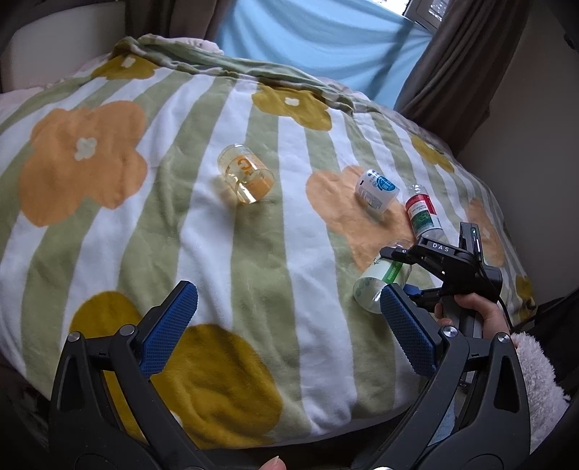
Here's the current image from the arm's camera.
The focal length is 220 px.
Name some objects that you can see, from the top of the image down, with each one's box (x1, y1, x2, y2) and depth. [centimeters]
- striped floral blanket: [0, 35, 532, 448], 30.7 cm
- clear jar with orange label: [217, 144, 275, 204], 29.9 cm
- white plastic cup: [355, 169, 400, 214], 39.7 cm
- bottle with red label: [405, 184, 444, 240], 38.2 cm

